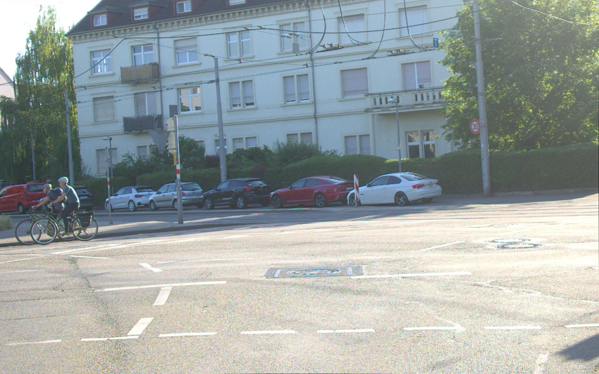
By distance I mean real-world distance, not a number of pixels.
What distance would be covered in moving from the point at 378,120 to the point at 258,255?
168 feet

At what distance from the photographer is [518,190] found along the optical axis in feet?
146

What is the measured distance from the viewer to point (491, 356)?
27.1 ft

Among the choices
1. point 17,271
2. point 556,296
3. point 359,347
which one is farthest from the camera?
point 17,271

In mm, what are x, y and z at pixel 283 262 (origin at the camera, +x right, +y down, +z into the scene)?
(-209, 1168, 15895)

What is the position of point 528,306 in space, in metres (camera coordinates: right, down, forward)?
(2.30, 1.22, 10.63)

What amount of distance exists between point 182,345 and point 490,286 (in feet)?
15.2

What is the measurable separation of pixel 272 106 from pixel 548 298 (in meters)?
63.0

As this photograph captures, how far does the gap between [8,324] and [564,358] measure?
18.4 ft

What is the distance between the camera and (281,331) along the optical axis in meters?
9.62

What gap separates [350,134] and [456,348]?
62.5 meters

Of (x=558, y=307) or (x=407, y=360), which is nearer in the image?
(x=407, y=360)

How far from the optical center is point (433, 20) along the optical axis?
67.8 m

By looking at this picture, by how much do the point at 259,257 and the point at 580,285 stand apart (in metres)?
6.02

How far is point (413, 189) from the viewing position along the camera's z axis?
44.5m

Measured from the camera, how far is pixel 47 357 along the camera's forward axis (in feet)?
28.6

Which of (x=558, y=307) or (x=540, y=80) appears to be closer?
(x=558, y=307)

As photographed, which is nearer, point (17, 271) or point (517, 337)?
point (517, 337)

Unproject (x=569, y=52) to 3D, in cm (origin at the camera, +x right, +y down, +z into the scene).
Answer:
(1246, -593, 4896)

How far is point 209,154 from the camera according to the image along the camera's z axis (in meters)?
63.4

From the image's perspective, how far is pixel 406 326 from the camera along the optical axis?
381 inches

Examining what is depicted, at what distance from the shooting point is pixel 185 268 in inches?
608

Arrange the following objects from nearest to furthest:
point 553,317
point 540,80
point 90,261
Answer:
point 553,317
point 90,261
point 540,80
